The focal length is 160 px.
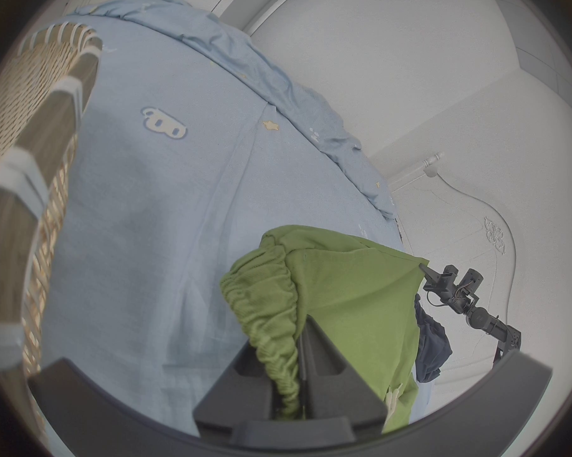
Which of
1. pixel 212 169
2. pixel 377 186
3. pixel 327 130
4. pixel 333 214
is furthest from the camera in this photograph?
pixel 377 186

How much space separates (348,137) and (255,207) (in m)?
0.544

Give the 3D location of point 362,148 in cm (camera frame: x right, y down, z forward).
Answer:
(76.5, -80.7, 146.3)

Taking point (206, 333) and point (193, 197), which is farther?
point (193, 197)

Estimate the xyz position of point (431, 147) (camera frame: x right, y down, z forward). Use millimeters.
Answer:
(1206, -679, 982)

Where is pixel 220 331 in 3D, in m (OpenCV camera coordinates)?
(-0.040, 0.063, 0.086)

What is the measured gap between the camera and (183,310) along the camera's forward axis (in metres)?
0.077

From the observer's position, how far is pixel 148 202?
8.6 centimetres

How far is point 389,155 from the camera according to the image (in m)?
1.336

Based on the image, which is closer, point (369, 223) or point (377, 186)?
point (369, 223)

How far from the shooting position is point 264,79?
0.306m

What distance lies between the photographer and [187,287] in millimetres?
85

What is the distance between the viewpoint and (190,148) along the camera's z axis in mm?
126

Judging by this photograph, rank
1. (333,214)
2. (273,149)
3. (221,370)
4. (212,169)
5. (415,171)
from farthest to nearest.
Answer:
(415,171) > (333,214) > (273,149) > (212,169) > (221,370)

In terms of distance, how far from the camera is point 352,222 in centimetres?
33.6

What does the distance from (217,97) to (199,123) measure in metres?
0.091

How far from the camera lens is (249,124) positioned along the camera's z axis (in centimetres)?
21.6

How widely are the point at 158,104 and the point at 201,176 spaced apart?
4.06 inches

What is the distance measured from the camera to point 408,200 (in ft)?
3.252

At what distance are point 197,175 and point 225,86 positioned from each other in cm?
22.9

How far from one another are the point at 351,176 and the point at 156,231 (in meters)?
0.543

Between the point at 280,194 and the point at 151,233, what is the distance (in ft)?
0.461

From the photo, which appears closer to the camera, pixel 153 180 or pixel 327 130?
pixel 153 180
